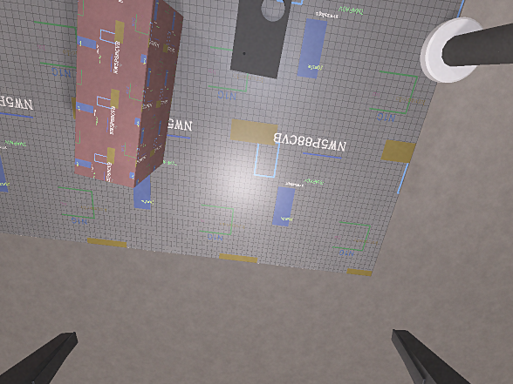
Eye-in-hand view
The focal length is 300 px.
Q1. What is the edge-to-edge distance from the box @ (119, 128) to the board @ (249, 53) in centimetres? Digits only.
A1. 8.2

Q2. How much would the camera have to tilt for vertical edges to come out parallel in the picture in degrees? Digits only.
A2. 70

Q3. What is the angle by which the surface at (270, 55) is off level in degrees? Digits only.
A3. 0

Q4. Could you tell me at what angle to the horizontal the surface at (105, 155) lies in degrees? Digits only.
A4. 0

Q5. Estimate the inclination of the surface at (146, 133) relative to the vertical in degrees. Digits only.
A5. 0

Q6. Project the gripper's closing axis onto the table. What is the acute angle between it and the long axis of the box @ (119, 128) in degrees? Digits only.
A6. 74

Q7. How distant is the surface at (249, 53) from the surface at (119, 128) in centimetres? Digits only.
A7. 23.5

